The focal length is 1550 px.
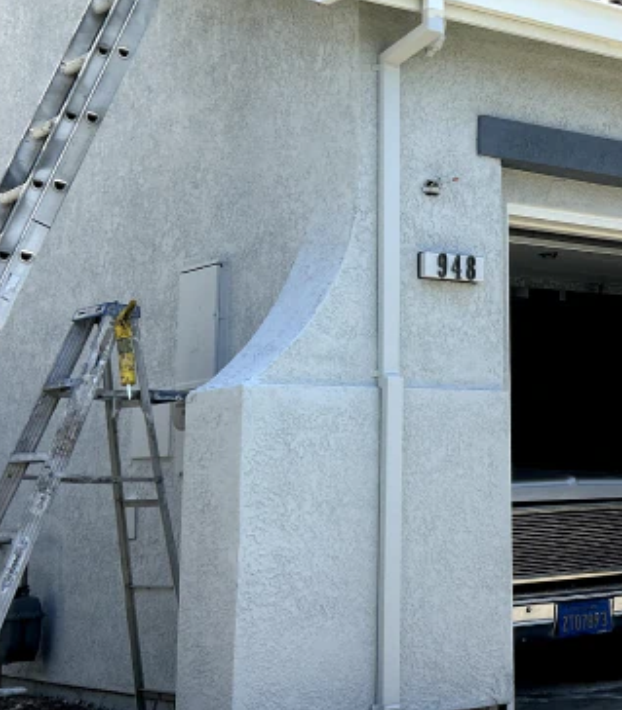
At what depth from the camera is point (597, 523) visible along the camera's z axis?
8.41 metres

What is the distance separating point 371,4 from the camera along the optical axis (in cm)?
668

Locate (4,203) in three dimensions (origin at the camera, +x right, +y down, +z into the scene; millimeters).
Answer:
(-1313, -652, 6706)

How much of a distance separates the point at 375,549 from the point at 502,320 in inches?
49.4

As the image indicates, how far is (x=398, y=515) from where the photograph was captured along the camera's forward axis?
6.56 meters

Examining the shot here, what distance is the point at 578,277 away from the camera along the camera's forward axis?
11406mm

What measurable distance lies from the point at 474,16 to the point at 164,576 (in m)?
3.02

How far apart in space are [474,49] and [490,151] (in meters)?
0.47

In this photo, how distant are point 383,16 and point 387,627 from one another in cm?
261

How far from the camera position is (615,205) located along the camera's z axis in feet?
24.9

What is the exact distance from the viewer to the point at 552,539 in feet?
26.7

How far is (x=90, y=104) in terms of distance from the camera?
262 inches

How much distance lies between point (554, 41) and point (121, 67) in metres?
1.99

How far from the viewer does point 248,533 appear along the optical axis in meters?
6.13

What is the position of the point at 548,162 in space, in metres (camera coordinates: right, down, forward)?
(1.12, -0.90, 7.18)

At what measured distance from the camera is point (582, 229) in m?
7.56

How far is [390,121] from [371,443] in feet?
4.58

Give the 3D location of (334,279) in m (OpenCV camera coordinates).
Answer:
(0.10, -0.32, 6.53)
